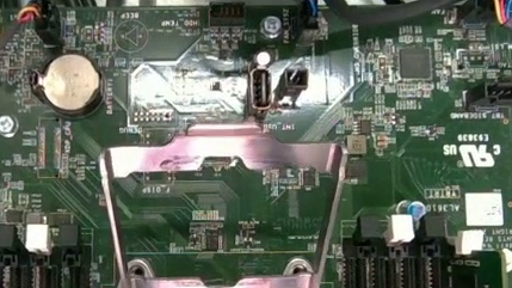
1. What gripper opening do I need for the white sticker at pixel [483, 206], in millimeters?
13 mm.
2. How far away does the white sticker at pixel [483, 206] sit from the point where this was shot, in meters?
0.166 m.
